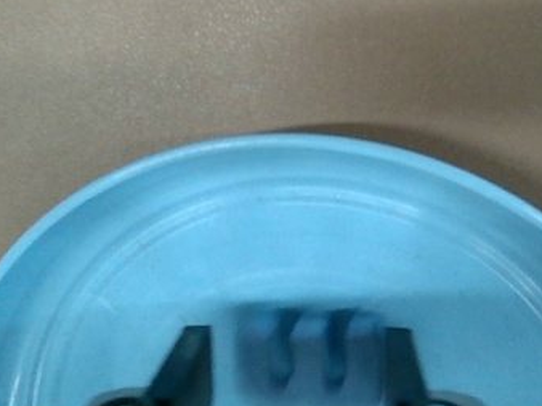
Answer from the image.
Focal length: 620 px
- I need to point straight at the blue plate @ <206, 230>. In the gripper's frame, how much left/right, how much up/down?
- left 0.024 metres; up 0.040 metres
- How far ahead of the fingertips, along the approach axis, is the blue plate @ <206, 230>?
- approximately 0.005 metres
